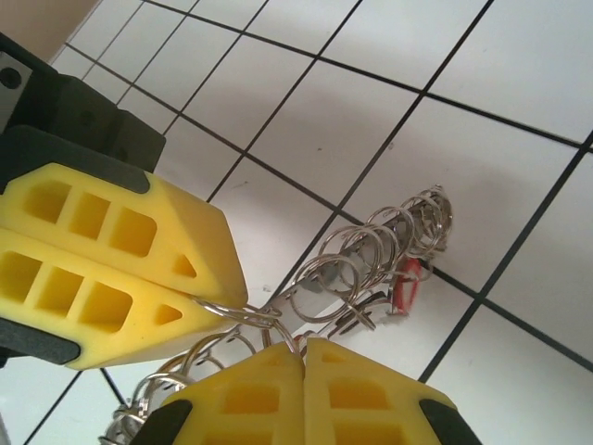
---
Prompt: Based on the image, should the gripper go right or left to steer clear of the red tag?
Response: left

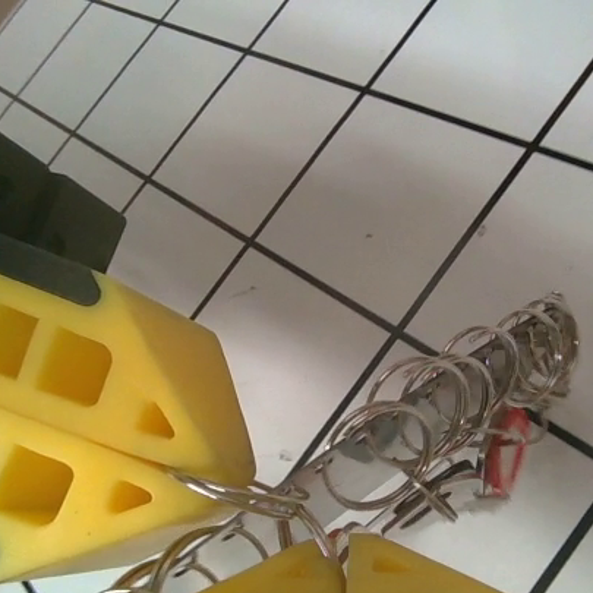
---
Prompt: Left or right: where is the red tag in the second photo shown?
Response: right

